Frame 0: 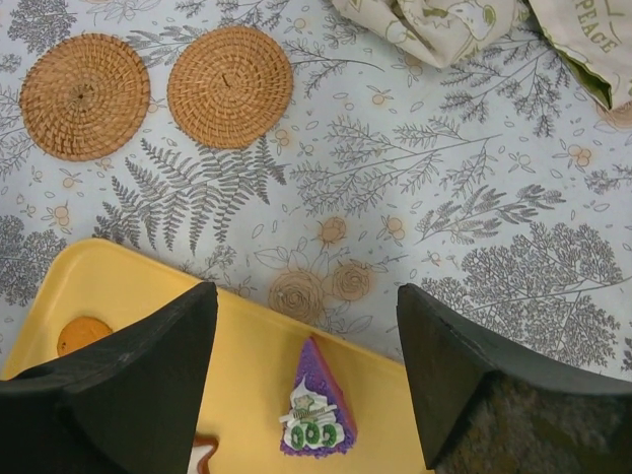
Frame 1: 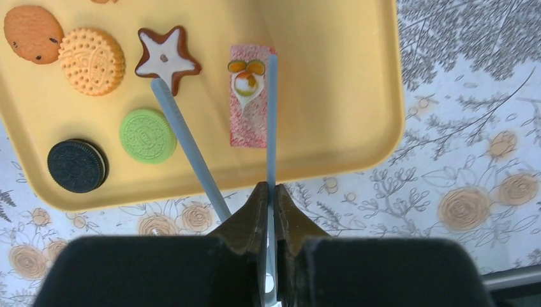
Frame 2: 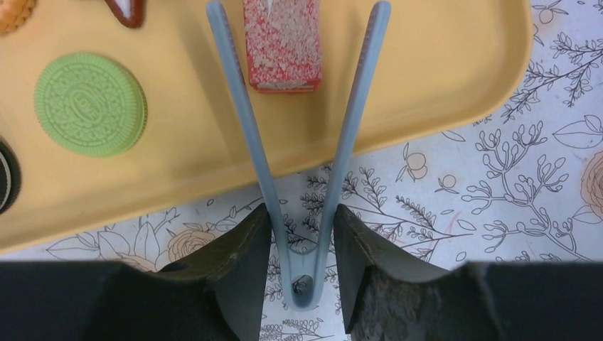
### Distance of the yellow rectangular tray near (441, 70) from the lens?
I'd estimate 0.142 meters.

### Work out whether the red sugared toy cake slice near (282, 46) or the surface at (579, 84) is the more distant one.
the surface at (579, 84)

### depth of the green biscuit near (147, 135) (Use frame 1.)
About 0.216 meters.

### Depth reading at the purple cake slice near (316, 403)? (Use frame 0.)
Somewhere near 0.267 meters.

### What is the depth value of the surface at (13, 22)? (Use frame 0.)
0.365 meters or so.

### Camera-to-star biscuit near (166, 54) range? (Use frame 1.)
I'd say 0.197 meters.

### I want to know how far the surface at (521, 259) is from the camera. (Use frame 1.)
Approximately 0.225 meters.

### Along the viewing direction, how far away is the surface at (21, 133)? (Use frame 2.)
I'd estimate 0.140 meters.

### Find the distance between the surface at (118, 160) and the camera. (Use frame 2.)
0.144 meters.

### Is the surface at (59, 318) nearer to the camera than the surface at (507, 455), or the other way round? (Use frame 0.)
Going with the surface at (507, 455).

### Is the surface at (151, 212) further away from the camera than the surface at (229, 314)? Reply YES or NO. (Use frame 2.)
YES

